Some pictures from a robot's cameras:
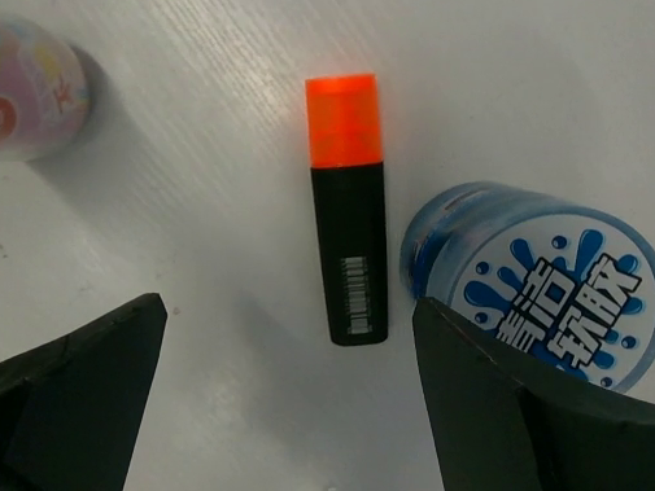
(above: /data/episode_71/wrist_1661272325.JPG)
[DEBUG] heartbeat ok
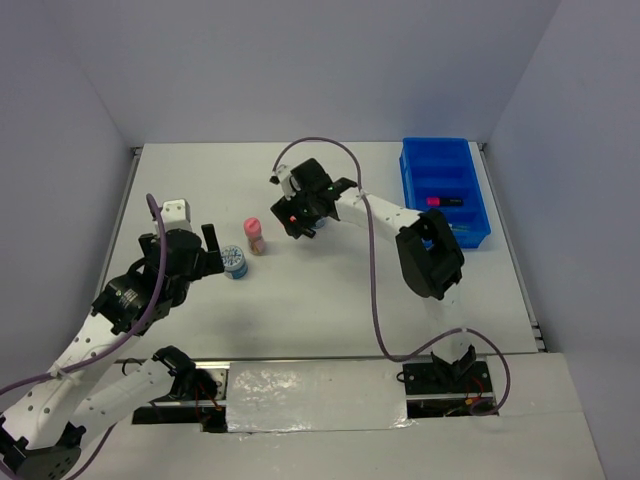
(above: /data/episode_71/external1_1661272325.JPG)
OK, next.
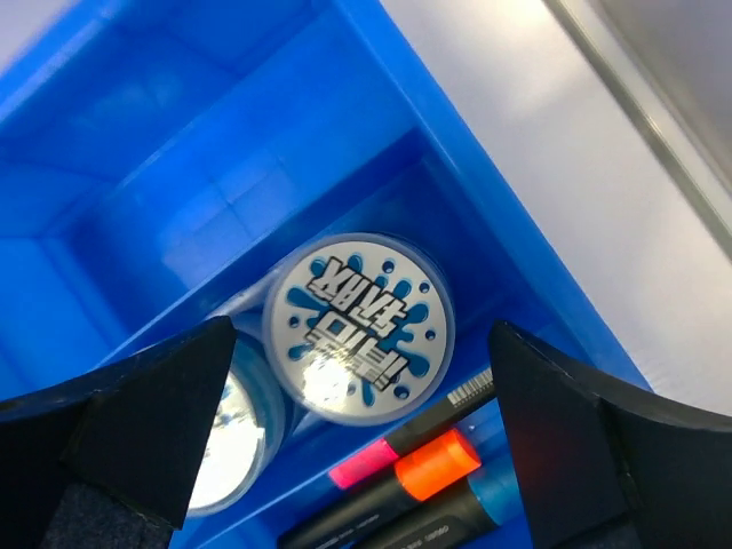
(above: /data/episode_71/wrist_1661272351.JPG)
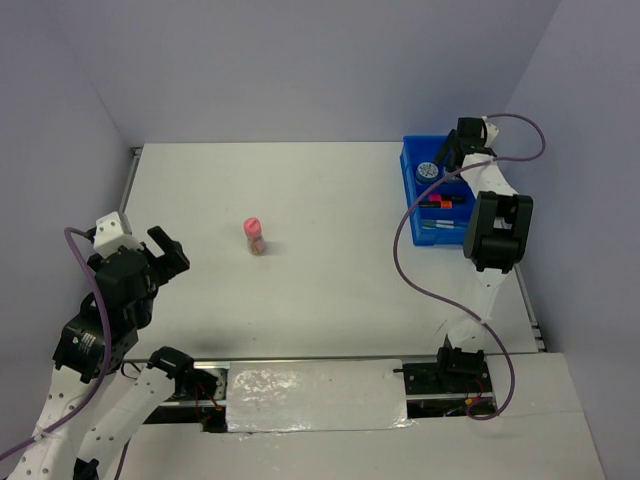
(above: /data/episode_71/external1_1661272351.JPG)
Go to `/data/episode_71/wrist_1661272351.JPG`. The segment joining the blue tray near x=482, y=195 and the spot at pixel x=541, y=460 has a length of 2.8 inches.
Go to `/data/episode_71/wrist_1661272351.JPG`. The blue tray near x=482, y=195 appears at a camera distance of 5.1 inches.
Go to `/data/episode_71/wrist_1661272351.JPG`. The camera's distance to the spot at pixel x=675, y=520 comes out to 2.4 inches.
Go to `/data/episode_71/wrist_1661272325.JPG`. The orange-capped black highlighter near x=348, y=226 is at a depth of 7.6 inches.
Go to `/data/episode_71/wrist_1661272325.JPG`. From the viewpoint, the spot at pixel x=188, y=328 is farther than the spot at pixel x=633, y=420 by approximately 6.0 inches.
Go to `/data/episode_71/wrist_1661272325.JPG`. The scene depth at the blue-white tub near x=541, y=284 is 5.6 inches.
